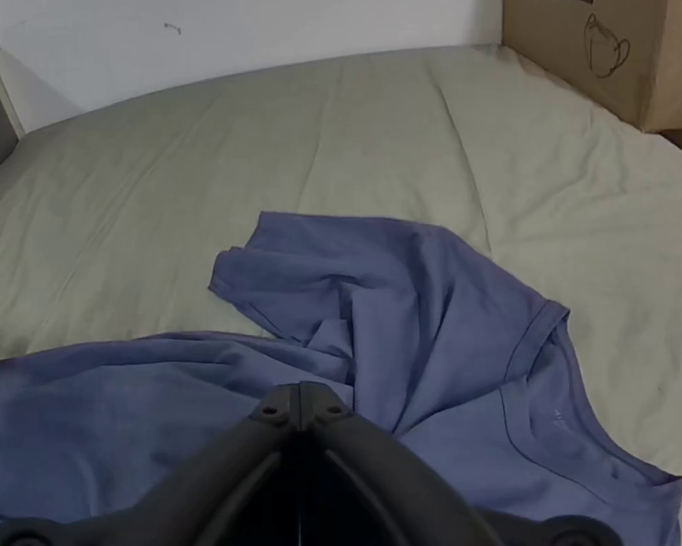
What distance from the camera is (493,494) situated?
21.6 cm

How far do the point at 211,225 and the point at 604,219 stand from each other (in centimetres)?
48.1

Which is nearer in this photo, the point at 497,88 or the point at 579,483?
the point at 579,483

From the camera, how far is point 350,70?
843 millimetres

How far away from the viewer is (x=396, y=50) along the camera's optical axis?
94.9 centimetres

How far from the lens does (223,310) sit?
37.0cm

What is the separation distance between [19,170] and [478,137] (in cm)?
96.7

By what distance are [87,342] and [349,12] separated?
96.9 cm

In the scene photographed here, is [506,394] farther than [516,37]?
No

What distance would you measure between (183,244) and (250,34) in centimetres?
73.3

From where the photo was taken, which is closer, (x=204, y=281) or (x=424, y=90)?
(x=204, y=281)

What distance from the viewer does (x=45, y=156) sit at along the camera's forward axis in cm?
71.8

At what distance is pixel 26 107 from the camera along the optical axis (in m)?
0.87

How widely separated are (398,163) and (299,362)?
33.1 centimetres

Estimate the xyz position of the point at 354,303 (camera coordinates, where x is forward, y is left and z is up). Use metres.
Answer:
(0.334, -0.012, -0.026)

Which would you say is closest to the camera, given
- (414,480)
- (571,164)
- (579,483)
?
(414,480)

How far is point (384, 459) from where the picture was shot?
3.06 inches

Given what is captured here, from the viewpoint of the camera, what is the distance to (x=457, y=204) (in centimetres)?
45.5

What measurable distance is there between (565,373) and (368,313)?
16.6cm

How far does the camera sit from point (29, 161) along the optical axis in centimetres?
72.0

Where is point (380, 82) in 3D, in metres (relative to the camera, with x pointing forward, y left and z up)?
(0.769, -0.090, 0.397)

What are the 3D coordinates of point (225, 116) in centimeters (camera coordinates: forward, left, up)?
(71.3, 22.5, 30.6)

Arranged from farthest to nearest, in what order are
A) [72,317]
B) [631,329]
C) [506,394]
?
[72,317] > [631,329] > [506,394]
